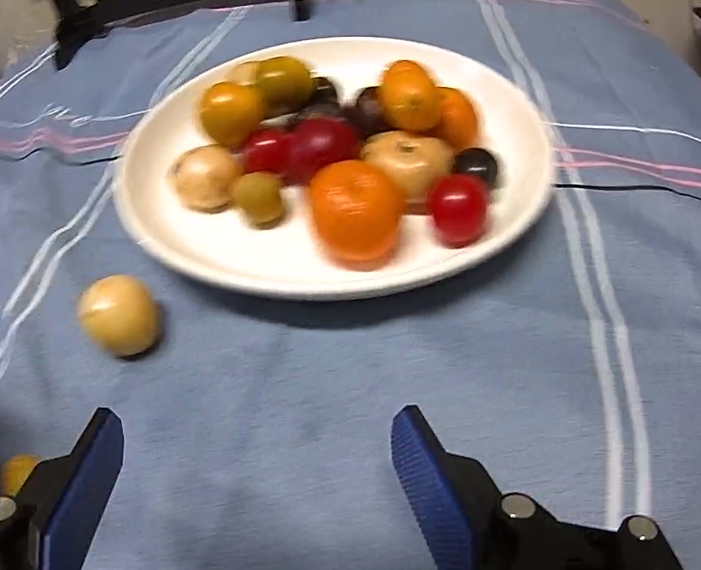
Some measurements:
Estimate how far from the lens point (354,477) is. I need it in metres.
About 0.163 metres.
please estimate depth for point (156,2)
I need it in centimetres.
About 50.6 centimetres.
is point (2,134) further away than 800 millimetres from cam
No.
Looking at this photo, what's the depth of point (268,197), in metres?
About 0.232 metres.
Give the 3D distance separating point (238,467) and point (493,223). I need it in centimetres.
About 16.4 centimetres.
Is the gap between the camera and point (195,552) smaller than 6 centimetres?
No.
